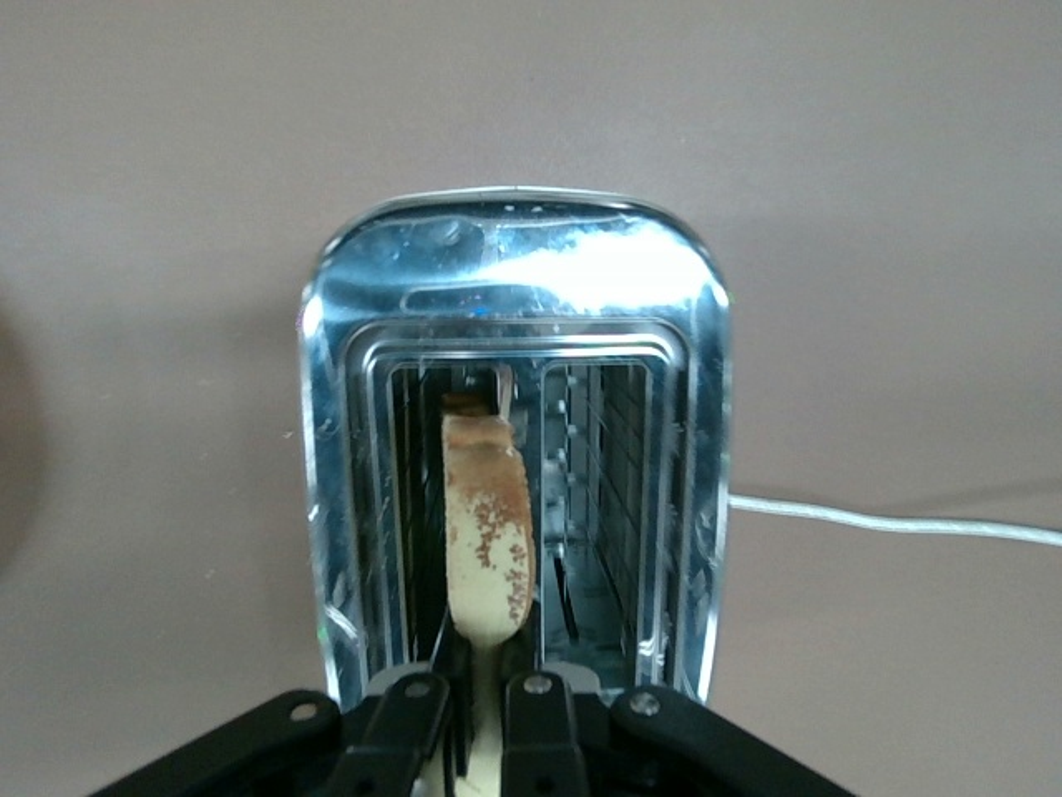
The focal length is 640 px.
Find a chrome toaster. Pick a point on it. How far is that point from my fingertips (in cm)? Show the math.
Where the fingertips would meet: at (492, 635), depth ≈ 16.4 cm
Chrome toaster: at (581, 299), depth ≈ 21.1 cm
Forward = object depth − fingertip depth = 21.1 − 16.4 = 4.7 cm
Right of the fingertips ≈ 2.6 cm
Down from the fingertips ≈ -9.3 cm
Total distance = √(forward² + right² + down²) = √(4.7² + 2.6² + (-9.3)²) = 10.7 cm
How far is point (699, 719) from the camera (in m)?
0.10
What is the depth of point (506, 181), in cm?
37.4
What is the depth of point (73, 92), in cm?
35.0
